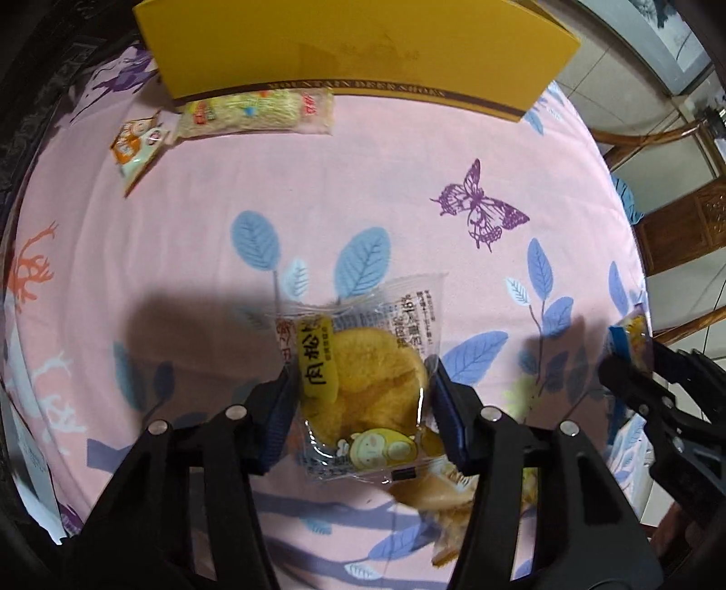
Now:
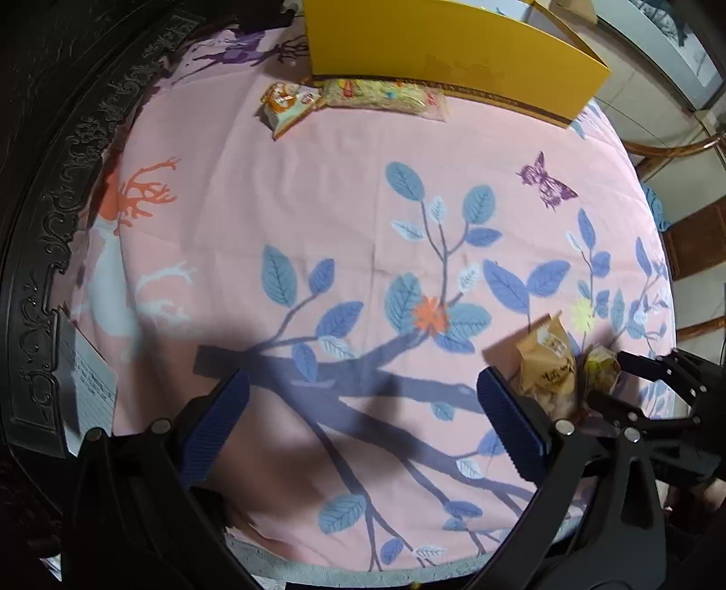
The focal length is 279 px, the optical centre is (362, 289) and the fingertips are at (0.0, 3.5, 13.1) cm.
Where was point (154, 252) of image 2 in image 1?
[40, 341]
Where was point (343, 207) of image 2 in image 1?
[179, 288]
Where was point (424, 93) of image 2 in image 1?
[299, 99]
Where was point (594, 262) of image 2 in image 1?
[547, 318]
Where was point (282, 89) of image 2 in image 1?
[129, 131]
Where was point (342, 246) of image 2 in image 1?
[178, 344]
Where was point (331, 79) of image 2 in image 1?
[190, 102]
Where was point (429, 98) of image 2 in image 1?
[306, 105]
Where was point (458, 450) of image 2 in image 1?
[345, 557]
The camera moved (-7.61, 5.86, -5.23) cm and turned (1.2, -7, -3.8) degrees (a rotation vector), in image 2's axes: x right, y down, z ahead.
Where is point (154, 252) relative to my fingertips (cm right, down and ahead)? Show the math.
Same point in image 1: (40, 341)
Lens distortion: too large to triangulate
Depth ~ 18.4 cm
Right of the camera ~ -17.4 cm
Down from the camera ~ -3.1 cm
Offset = (right, down, depth) - fingertips = (-17.4, -3.1, 18.4) - (0.0, 3.5, 13.1) = (-17.4, -6.6, 5.3) cm
Between the fingers? no
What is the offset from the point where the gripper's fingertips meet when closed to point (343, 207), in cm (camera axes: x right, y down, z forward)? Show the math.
Same point in image 1: (179, 288)
Lens distortion: too large to triangulate
Depth ~ 20.5 cm
Right of the camera ~ -1.5 cm
Down from the camera ~ -6.2 cm
Offset = (right, down, depth) - fingertips = (-1.5, -6.2, 20.5) - (0.0, 3.5, 13.1) = (-1.5, -9.7, 7.4) cm
Between the fingers? no
